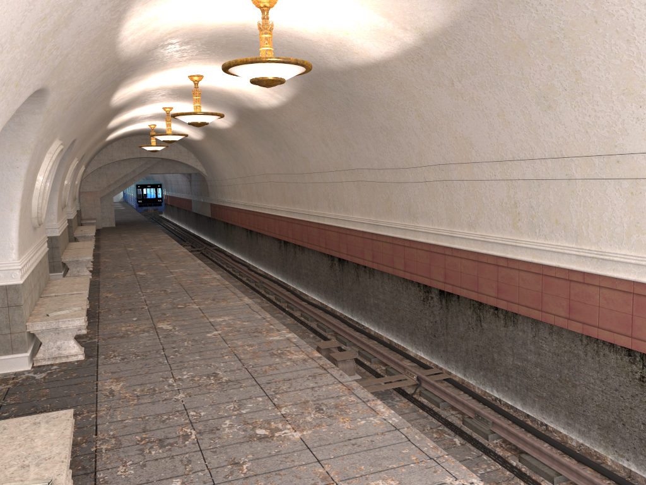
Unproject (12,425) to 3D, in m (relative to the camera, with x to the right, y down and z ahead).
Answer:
(-2.00, 1.18, 3.61)

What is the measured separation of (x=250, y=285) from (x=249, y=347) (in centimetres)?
974

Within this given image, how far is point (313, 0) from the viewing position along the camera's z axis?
6.17 meters

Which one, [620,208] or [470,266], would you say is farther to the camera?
[470,266]

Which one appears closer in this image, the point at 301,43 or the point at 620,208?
the point at 620,208

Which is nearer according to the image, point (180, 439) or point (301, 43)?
point (180, 439)

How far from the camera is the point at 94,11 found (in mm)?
4149

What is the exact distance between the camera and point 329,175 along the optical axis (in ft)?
39.1

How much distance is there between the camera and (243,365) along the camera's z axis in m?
6.16

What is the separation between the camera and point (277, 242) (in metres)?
16.7

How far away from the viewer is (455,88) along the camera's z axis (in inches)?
262

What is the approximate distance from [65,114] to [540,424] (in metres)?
6.89

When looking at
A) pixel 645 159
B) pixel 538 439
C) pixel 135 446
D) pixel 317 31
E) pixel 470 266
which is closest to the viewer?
pixel 135 446

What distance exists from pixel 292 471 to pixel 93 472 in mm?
1423

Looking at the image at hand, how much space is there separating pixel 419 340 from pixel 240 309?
9.97 feet

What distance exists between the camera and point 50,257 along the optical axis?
1167 centimetres

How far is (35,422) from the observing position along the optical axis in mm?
3658

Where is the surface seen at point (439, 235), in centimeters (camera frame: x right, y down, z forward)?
(175, -10, 841)

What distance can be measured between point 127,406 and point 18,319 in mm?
1978

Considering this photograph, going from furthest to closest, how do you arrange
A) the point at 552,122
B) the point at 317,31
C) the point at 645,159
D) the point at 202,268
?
the point at 202,268 → the point at 317,31 → the point at 552,122 → the point at 645,159

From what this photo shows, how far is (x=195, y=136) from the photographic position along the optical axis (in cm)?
2039

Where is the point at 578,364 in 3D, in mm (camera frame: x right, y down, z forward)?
(2838, 1347, 6207)

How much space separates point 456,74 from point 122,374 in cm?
499
